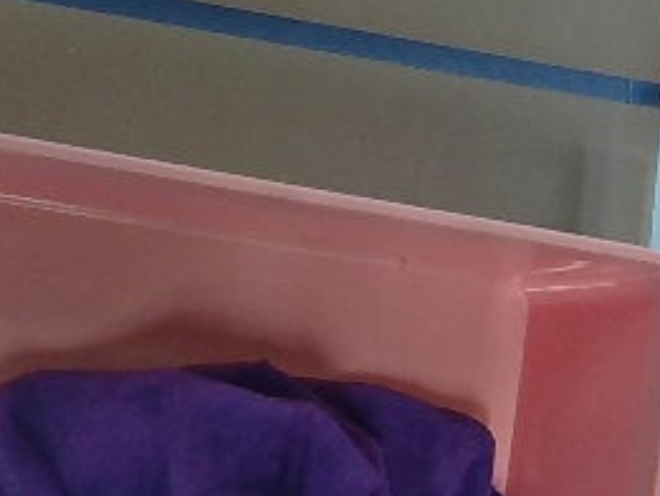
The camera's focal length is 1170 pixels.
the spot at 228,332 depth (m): 0.421
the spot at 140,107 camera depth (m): 0.420
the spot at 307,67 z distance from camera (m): 0.433
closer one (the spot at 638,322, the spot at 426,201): spot at 638,322
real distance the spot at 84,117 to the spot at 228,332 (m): 0.092
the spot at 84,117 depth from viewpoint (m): 0.416
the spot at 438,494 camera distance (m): 0.415
